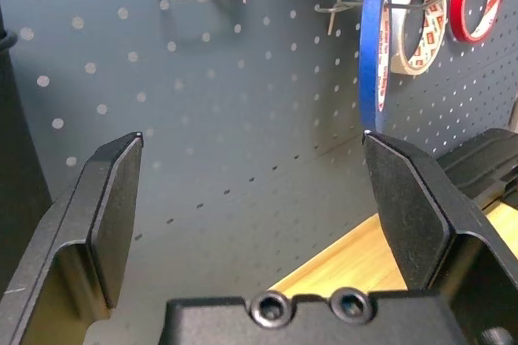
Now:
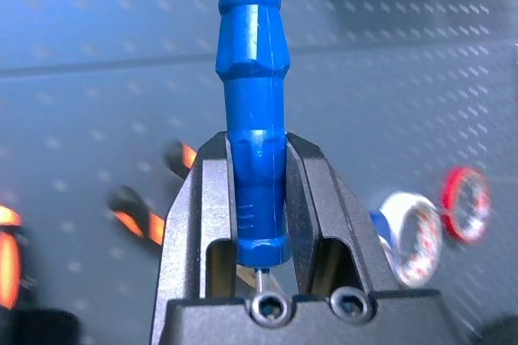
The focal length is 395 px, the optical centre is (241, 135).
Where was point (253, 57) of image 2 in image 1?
out of view
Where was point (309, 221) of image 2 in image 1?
on the gripper
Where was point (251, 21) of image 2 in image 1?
out of view
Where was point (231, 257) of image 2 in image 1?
on the gripper
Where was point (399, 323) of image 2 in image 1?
on the gripper
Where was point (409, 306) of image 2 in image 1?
on the gripper
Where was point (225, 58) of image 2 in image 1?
out of view
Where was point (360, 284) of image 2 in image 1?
on the gripper
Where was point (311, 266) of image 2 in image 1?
on the gripper
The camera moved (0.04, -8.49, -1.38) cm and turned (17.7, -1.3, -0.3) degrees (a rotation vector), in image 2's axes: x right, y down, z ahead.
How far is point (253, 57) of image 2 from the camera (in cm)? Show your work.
In image 1: out of view, so can't triangulate
Depth ≈ 11.5 cm
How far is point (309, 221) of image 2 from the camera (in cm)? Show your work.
In image 1: it moves with the camera, so can't triangulate
Depth ≈ 8.8 cm
